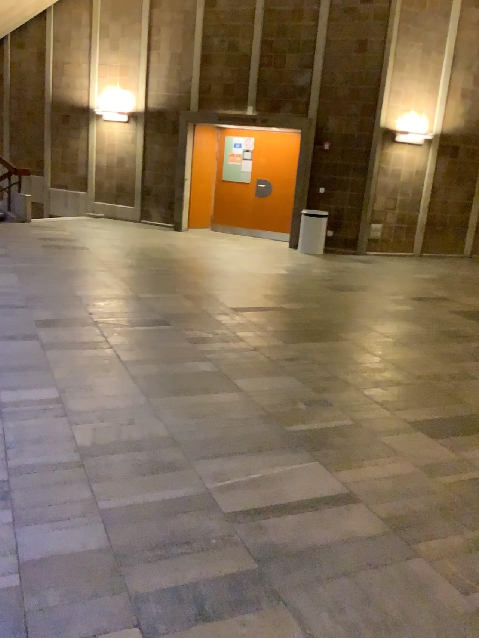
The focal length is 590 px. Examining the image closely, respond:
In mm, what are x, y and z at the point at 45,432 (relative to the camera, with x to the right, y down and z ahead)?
(-927, 546, 2880)

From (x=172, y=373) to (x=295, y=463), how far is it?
1293mm

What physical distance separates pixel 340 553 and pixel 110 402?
1.62 m

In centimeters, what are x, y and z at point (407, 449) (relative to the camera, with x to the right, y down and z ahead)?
(86, 67, 304)

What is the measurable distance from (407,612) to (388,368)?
2476 millimetres

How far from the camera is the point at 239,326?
4.96 m

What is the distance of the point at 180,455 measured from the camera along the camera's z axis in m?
2.79

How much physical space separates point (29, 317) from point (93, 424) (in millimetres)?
2030

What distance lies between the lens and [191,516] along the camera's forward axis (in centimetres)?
231

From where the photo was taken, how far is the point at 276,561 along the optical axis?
2.09 meters

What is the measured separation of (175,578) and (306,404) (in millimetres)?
1707

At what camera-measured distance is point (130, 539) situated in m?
2.14

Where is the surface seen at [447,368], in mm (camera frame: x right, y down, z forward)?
(1522, 363, 4342)

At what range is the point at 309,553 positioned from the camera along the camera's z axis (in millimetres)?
2150

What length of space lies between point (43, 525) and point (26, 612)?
430mm

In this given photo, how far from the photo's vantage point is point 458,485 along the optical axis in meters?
2.71

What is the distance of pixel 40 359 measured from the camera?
3848 mm

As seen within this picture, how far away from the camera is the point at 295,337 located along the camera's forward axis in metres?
4.77
